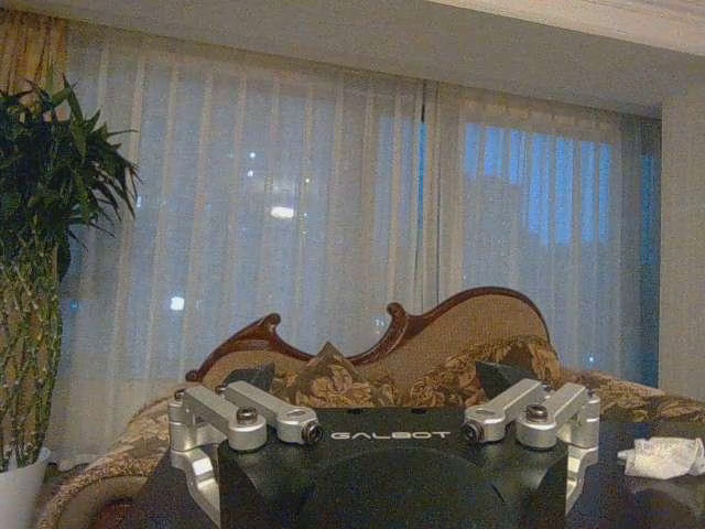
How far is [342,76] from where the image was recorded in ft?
8.80

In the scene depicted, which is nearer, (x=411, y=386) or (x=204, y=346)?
(x=411, y=386)

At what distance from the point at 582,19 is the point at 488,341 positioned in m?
1.52

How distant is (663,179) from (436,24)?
5.375ft

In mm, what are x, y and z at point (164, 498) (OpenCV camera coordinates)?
(-189, 228, 429)

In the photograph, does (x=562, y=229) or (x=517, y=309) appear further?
(x=562, y=229)

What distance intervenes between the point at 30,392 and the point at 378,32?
2226 millimetres

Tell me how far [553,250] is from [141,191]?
8.613ft

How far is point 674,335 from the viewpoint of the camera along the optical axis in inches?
94.33

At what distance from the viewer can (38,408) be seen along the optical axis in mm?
1719

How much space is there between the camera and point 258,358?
1845 mm

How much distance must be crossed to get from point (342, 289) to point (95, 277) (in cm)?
137.6

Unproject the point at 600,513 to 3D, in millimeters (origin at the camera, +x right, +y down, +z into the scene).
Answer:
(258, 253, 449)

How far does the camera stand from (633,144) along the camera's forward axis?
311.9cm

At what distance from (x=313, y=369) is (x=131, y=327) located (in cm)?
129.8

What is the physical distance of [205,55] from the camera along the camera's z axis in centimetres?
252.8

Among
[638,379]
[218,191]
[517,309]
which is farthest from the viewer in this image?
[638,379]

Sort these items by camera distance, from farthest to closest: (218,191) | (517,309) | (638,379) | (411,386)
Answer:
(638,379)
(218,191)
(517,309)
(411,386)

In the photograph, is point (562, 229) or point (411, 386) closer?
point (411, 386)

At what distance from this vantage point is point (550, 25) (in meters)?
1.94

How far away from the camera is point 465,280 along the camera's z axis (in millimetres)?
2798

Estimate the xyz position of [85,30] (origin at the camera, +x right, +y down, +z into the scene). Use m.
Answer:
(-1.498, -1.338, 2.399)

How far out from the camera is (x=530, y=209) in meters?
2.94
